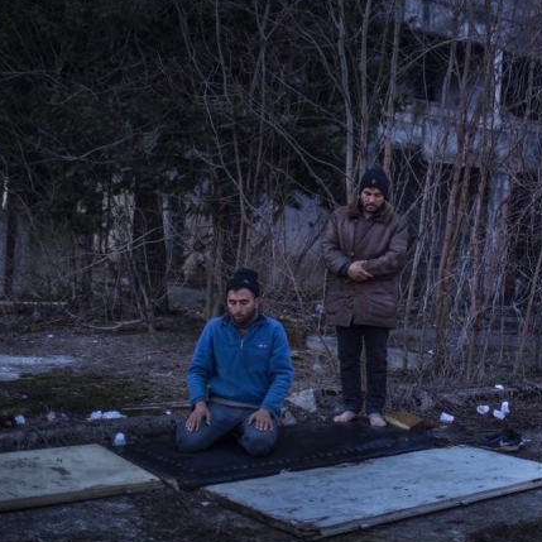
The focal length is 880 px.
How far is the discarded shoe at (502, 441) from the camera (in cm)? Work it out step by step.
Opposite edges: (479, 442), (525, 442)
Physical span across the view ≈ 33.9 cm
Apparent span = 525 - 479 = 46 px
Distance from the camera = focal length × physical span / apparent span = 880 × 33.9 / 46 = 648.5 cm
